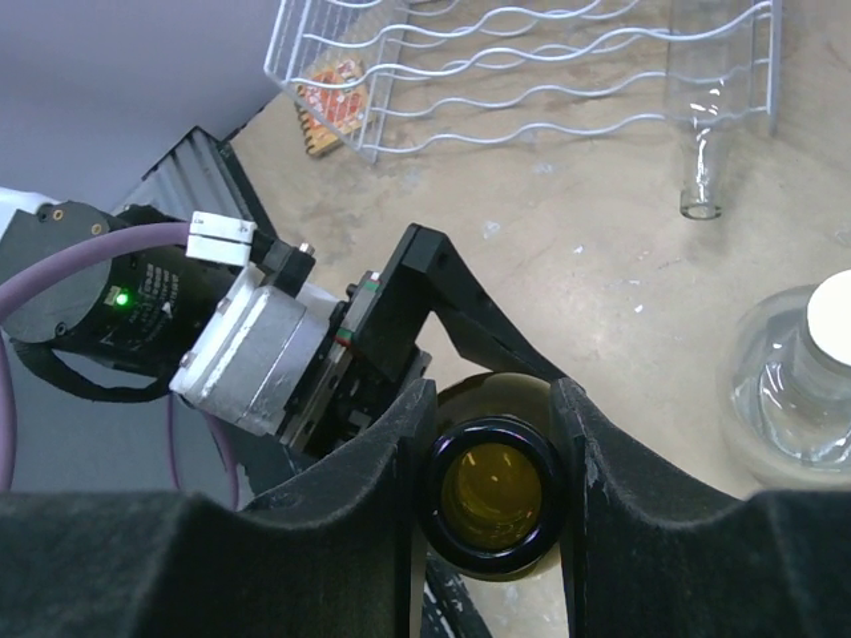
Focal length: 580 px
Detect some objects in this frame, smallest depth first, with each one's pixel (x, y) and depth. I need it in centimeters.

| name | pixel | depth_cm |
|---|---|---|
| dark brown bottle | [493, 503] | 11.1 |
| clear glass bottle | [709, 89] | 46.3 |
| white wire rack | [463, 71] | 56.9 |

